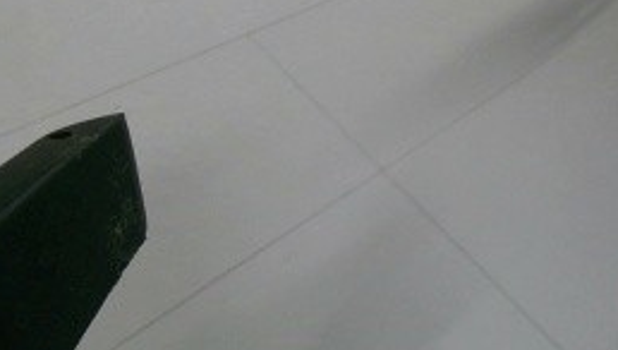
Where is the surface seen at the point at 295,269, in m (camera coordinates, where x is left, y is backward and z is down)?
(0.004, -0.181, 0.033)

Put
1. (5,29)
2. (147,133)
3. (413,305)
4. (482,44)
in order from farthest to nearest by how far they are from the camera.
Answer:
(482,44), (5,29), (147,133), (413,305)

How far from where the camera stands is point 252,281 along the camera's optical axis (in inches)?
6.99

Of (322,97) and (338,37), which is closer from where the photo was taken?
(322,97)

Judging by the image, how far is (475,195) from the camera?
20.4 cm

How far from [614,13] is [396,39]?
0.452 feet

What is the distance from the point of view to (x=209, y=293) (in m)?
0.174

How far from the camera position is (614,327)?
0.577 feet

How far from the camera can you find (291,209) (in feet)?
0.636

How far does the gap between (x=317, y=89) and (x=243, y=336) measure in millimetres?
110

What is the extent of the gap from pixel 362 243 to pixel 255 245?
38 millimetres

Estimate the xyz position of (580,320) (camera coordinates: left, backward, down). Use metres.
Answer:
(-0.098, -0.177, 0.052)

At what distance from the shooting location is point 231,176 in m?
0.200

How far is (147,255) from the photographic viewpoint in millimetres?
180

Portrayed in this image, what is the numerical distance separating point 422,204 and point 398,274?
3.2cm

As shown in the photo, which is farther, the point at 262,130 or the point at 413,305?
the point at 262,130

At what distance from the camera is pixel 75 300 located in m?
0.076

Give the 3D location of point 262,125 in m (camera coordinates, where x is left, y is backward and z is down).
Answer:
(0.018, -0.215, -0.020)

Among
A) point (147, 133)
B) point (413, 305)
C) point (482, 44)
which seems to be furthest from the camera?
point (482, 44)

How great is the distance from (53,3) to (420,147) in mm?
174

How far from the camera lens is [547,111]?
0.233 metres

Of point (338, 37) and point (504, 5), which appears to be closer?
point (338, 37)
